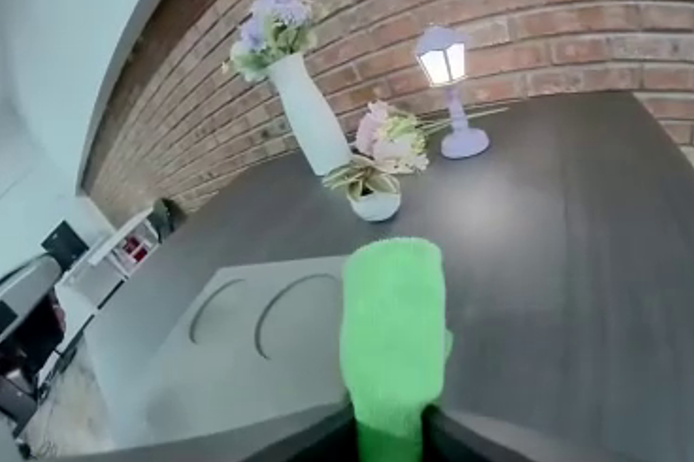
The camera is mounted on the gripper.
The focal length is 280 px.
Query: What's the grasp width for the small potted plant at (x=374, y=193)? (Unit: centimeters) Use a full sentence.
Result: Measured across, the small potted plant at (x=374, y=193) comes to 5.1 cm.
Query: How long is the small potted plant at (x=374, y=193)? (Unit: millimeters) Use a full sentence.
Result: In real life, the small potted plant at (x=374, y=193) is about 78 mm long.
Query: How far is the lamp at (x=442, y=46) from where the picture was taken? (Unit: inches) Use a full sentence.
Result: From where the picture was taken, the lamp at (x=442, y=46) is about 12.1 in away.
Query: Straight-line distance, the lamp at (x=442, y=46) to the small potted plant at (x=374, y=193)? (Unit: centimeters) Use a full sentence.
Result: The segment joining the lamp at (x=442, y=46) and the small potted plant at (x=374, y=193) has a length of 21.4 cm.
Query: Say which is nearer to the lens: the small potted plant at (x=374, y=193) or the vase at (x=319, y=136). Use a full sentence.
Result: Of the two, the small potted plant at (x=374, y=193) and the vase at (x=319, y=136), the one nearest the camera is the small potted plant.
